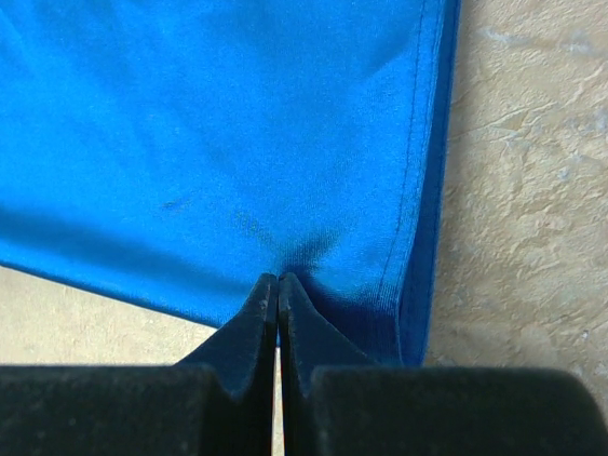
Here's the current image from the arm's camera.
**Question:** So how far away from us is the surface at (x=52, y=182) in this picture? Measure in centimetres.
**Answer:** 19.9 centimetres.

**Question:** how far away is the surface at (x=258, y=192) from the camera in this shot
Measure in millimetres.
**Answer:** 154 millimetres.

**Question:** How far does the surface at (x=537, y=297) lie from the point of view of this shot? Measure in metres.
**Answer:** 0.123 metres.

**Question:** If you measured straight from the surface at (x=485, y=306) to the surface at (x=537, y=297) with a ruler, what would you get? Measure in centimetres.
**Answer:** 1.3 centimetres.

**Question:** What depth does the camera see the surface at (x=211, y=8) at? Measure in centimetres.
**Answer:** 15.1 centimetres.

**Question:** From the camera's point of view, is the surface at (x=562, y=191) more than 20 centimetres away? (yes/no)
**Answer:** No.

